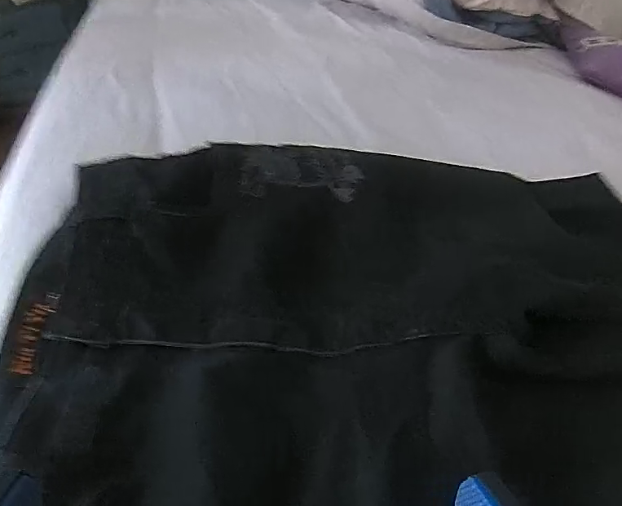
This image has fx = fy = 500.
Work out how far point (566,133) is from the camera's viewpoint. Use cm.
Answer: Close to 71.7 cm.
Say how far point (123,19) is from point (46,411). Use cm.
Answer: Looks like 95.2 cm.
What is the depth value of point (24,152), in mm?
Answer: 507 mm.
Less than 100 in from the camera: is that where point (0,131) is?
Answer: yep
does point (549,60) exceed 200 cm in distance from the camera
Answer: nope
